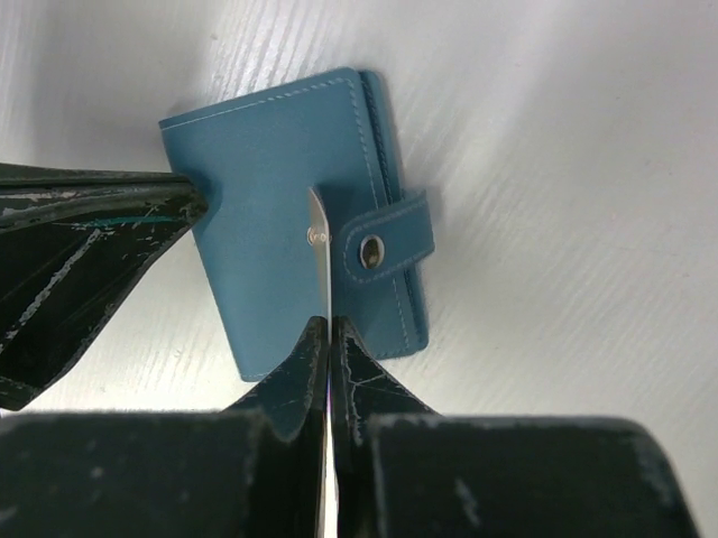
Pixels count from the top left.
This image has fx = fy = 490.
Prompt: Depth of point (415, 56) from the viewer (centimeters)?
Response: 16.0 centimeters

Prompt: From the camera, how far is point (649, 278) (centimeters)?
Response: 17.5 centimeters

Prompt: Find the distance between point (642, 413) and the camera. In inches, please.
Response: 7.6 inches

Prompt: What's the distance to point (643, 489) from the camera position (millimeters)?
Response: 32 millimeters

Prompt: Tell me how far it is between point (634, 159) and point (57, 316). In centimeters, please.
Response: 19.2 centimeters

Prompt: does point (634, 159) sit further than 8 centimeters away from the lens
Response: yes

